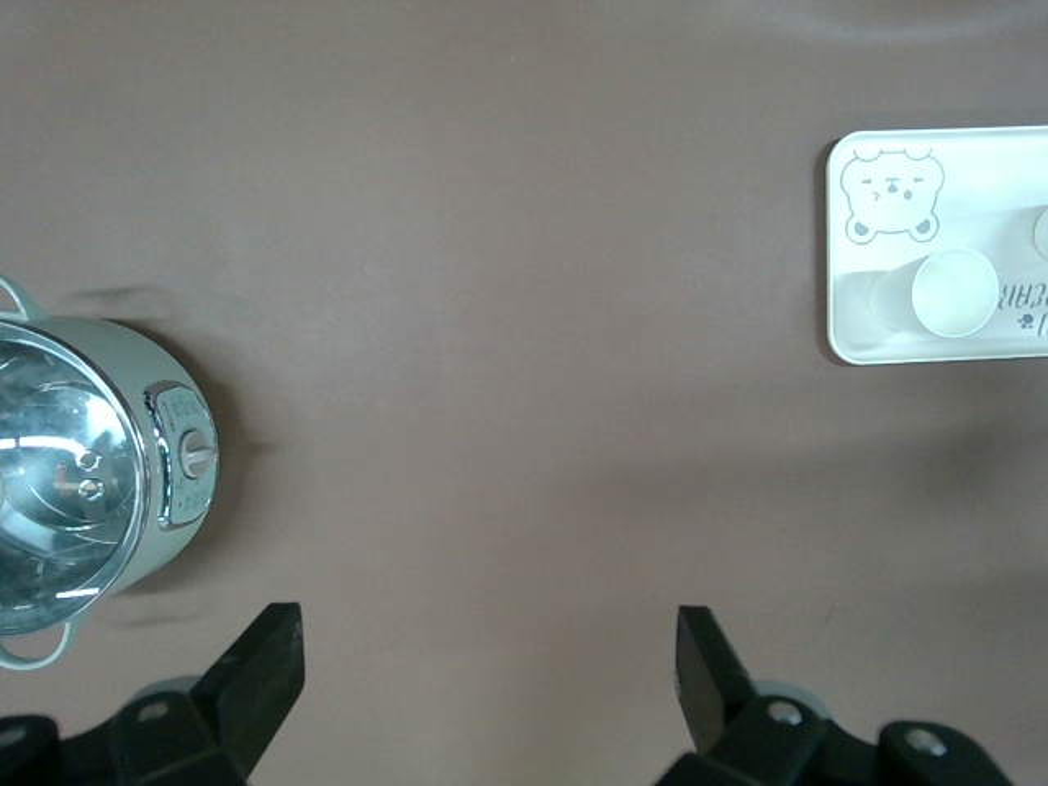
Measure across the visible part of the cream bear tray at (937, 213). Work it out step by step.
Real span ≈ 22.0 cm
Opposite edges: (937, 131), (937, 359)
Apparent span = 359 - 131 = 228 px
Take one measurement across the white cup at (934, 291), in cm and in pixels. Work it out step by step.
Real span ≈ 6.6 cm
Opposite edges: (934, 254), (934, 333)
Apparent span = 333 - 254 = 79 px
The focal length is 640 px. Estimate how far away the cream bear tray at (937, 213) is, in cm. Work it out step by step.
Distance = focal length × real span / apparent span = 640 × 22.0 / 228 = 61.8 cm
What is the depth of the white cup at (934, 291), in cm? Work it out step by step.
Distance = focal length × real span / apparent span = 640 × 6.6 / 79 = 53.5 cm
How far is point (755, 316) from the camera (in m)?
0.62
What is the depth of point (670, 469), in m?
0.63
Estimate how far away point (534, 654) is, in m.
0.64
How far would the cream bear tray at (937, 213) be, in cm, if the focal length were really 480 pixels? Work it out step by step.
Distance = focal length × real span / apparent span = 480 × 22.0 / 228 = 46.3 cm
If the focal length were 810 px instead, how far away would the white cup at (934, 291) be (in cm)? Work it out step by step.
Distance = focal length × real span / apparent span = 810 × 6.6 / 79 = 67.7 cm
